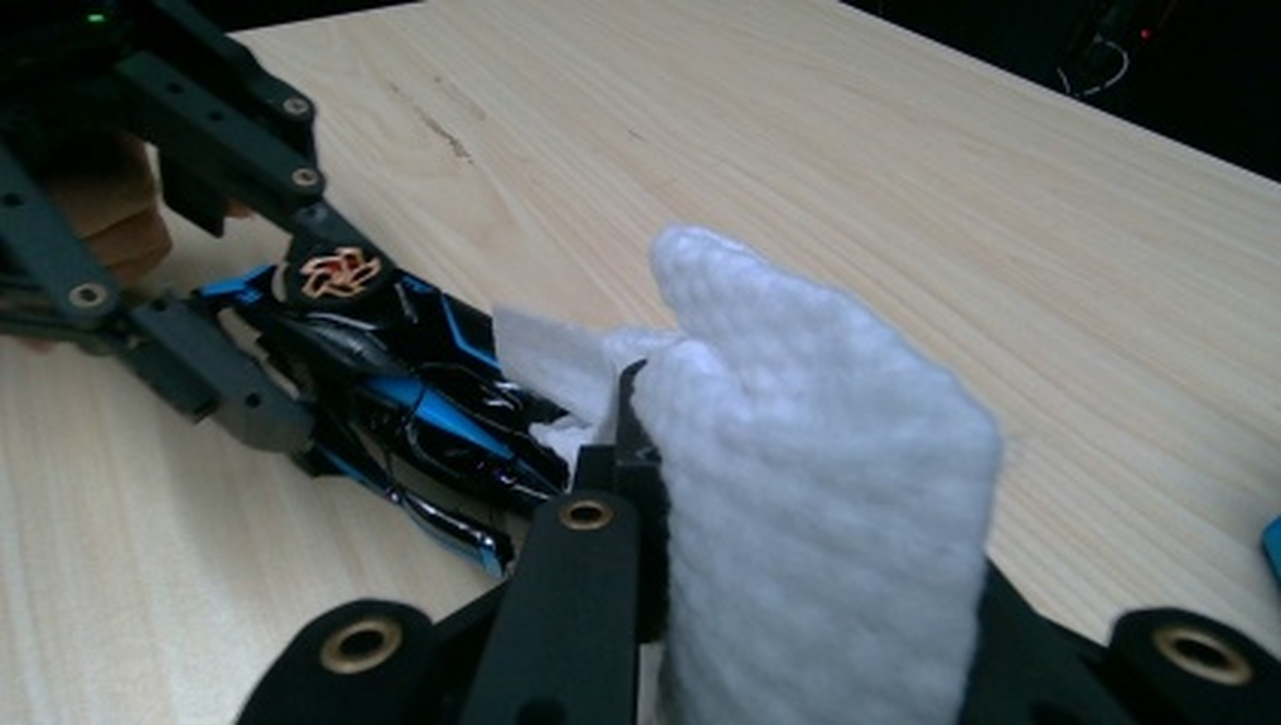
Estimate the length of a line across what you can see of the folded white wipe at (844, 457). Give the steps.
True size ≈ 3.7 cm
Edges: (667, 542), (971, 398)
Size in pixels = √((971 - 667)² + (542 - 398)²) = 336 px
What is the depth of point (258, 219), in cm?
26.5
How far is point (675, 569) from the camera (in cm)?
7.8
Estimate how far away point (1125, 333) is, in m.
0.24
